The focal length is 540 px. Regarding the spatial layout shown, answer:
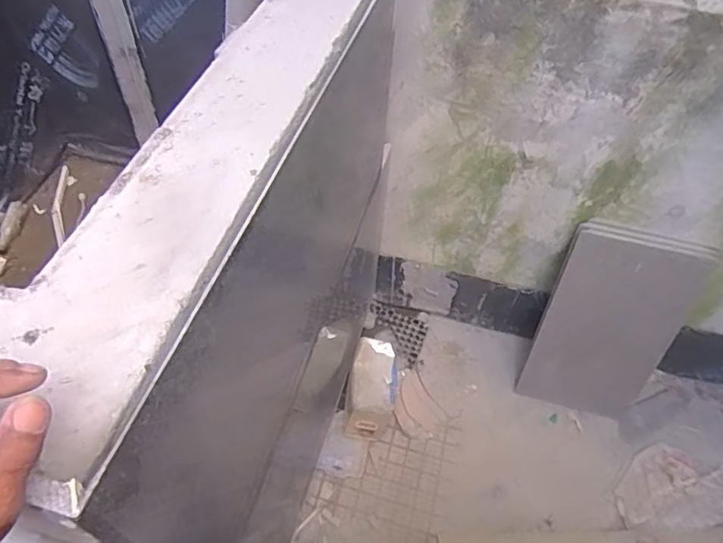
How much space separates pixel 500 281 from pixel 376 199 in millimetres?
463

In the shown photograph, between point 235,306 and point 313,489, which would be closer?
point 313,489

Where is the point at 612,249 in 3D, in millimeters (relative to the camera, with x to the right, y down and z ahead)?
(618, -55, 1337)

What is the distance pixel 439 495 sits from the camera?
147.2cm

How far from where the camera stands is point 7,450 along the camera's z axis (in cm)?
31.5

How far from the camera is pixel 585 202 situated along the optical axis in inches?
52.06

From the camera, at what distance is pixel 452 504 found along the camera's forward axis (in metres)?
1.45

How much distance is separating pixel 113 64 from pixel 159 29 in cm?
27.1

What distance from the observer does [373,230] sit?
157.4 cm

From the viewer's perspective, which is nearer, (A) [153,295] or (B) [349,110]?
(A) [153,295]

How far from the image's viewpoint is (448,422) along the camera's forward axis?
5.274 ft

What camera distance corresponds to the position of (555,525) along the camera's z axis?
141.4 centimetres

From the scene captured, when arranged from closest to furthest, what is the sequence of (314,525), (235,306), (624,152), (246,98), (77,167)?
(246,98) < (624,152) < (314,525) < (235,306) < (77,167)

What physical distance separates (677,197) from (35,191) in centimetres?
212.0

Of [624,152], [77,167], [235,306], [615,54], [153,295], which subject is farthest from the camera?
[77,167]

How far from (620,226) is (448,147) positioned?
467 millimetres

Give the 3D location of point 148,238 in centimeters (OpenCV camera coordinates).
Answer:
(-22.1, -3.4, 56.4)

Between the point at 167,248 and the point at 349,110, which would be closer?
the point at 167,248

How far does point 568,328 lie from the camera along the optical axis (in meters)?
1.49

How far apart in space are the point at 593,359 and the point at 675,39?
85.0 centimetres

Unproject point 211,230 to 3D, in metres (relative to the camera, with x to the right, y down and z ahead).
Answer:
(-0.159, -0.044, 0.575)

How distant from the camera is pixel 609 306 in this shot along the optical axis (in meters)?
1.42

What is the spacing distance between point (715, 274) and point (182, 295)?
53.39 inches
